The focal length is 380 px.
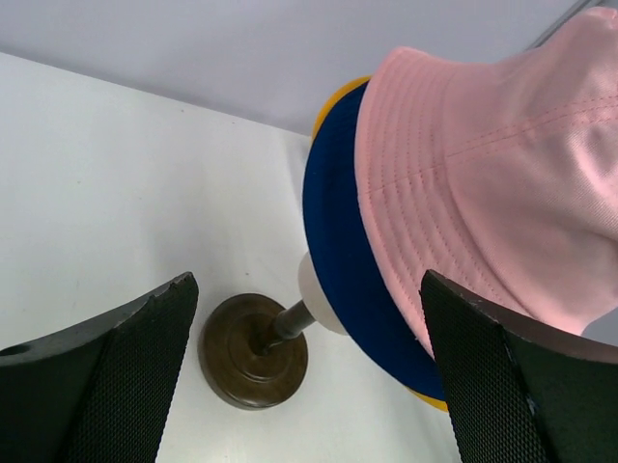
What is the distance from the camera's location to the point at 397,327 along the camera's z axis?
0.211m

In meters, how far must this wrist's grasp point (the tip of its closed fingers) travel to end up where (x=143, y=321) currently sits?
0.065

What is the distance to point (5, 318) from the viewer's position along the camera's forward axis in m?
0.387

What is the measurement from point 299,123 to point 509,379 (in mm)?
841

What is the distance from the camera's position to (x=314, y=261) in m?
0.234

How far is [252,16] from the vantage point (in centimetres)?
62.3

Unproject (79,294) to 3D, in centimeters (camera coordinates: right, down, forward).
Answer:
(-27.2, 7.0, 43.7)

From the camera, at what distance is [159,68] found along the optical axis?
0.655 meters

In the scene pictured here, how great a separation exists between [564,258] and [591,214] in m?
0.025

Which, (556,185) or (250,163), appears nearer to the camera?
(556,185)

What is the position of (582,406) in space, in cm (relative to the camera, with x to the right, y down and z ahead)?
(4.5, 2.9, 6.2)

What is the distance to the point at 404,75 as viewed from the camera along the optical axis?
234 mm

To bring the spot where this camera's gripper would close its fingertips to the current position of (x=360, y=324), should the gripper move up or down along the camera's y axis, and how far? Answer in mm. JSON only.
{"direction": "down", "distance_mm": 36}

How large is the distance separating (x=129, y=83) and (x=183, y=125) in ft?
0.391

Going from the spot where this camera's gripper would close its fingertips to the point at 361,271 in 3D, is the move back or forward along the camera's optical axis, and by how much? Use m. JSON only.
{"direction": "forward", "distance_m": 0.069}

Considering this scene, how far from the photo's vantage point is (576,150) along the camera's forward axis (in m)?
0.150

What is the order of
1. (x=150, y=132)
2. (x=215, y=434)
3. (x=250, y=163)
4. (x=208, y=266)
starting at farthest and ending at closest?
(x=250, y=163)
(x=150, y=132)
(x=208, y=266)
(x=215, y=434)

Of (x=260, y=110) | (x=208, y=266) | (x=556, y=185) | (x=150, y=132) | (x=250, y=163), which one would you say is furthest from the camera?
(x=260, y=110)

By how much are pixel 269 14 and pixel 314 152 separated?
0.505 m

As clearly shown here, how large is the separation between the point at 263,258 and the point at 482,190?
47.1 centimetres

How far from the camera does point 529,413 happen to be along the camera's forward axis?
0.077m

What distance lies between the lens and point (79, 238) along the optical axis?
1.546 ft

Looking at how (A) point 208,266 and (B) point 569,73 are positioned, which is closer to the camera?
(B) point 569,73

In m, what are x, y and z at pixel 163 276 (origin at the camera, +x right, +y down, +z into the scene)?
(-0.200, 0.056, 0.506)

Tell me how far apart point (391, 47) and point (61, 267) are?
69.5 cm

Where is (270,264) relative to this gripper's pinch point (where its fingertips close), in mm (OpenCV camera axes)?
(-66, 32, 467)
